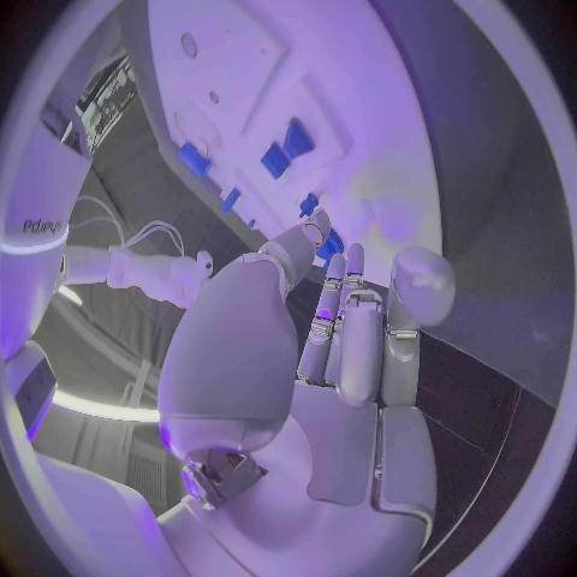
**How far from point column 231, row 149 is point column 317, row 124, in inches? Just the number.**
5.7

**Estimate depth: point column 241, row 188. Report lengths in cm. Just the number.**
24.0

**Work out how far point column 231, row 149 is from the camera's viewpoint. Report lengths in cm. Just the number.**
17.8

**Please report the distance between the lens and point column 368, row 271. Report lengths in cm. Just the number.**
19.7

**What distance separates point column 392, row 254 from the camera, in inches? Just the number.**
5.8

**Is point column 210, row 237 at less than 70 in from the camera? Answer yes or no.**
Yes

